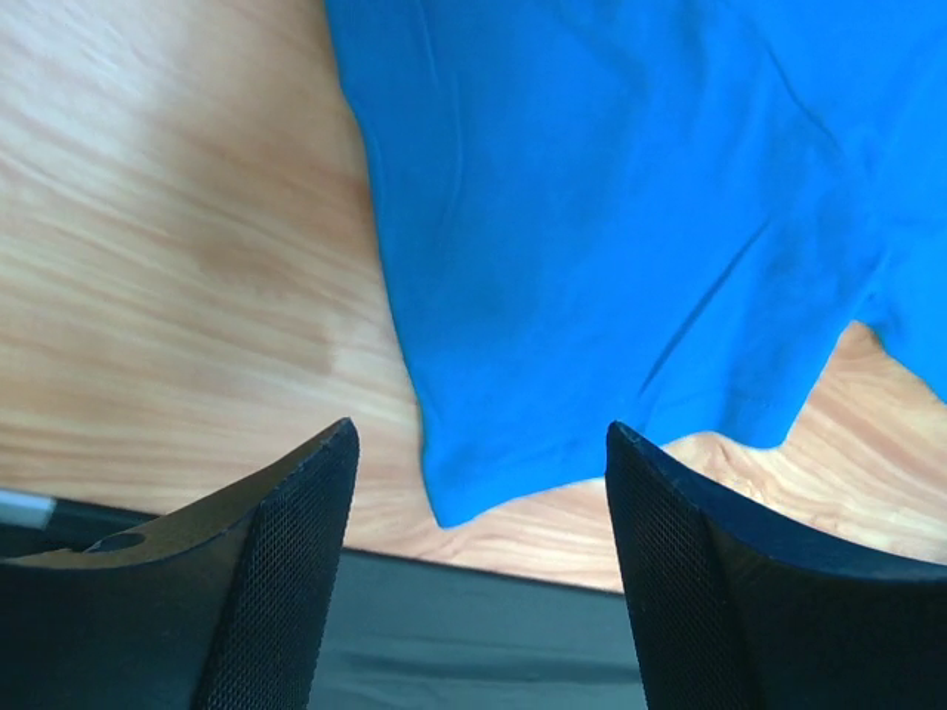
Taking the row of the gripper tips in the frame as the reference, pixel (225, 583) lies below it.
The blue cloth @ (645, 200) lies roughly 8.3 centimetres from the fingertips.
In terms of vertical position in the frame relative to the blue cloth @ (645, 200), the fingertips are further down.
